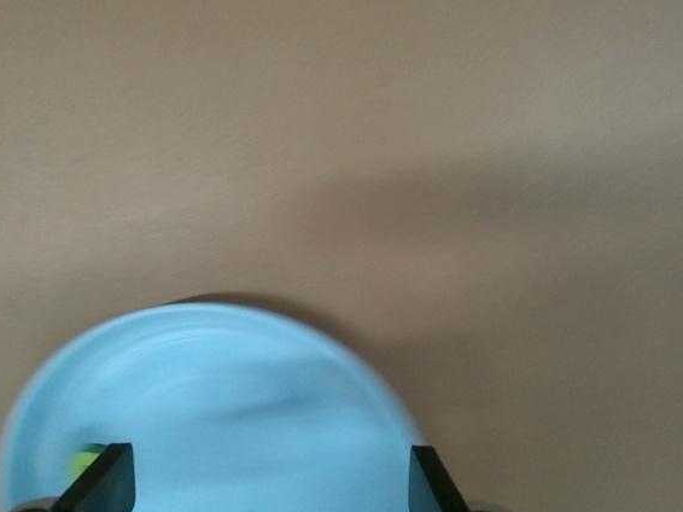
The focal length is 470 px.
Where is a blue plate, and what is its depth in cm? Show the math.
Position in the image: (270, 440)
Endpoints: (1, 441), (420, 441)
Size in pixels = 420 - 1 = 419 px
Actual size ~ 19.7 cm
Distance from the camera = focal length * actual size / size in pixels = 470 * 19.7 / 419 = 22.1 cm
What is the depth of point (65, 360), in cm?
21.0
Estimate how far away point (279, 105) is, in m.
0.208
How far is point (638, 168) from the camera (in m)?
0.204
